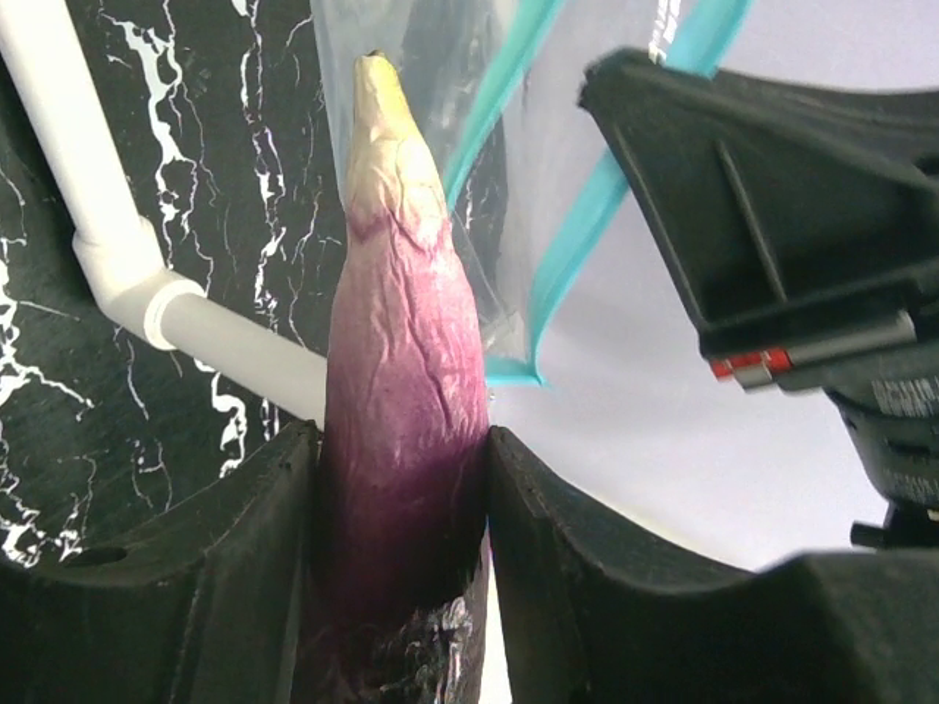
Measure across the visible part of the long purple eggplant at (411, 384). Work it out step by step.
Real size ≈ 3.3 cm
Endpoints: (328, 377), (486, 392)
Apparent size = √((486 − 328)² + (392 − 377)²) = 159 px
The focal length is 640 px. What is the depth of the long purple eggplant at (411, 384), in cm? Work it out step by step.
Depth = focal length × real size / apparent size = 640 × 3.3 / 159 = 13.3 cm
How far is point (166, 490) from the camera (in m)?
0.396
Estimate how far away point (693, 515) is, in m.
0.794
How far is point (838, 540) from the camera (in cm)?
69.2
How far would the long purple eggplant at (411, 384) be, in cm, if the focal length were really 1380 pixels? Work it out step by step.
Depth = focal length × real size / apparent size = 1380 × 3.3 / 159 = 28.6 cm
